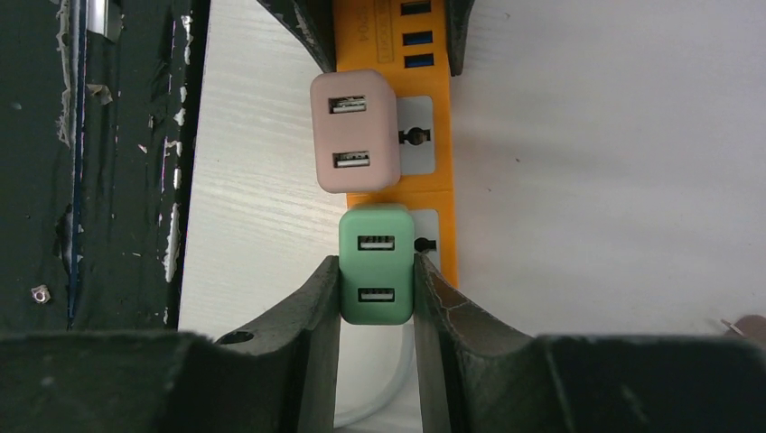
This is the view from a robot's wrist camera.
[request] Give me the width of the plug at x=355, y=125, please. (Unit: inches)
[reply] 1.1
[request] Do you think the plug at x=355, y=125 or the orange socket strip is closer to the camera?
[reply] plug
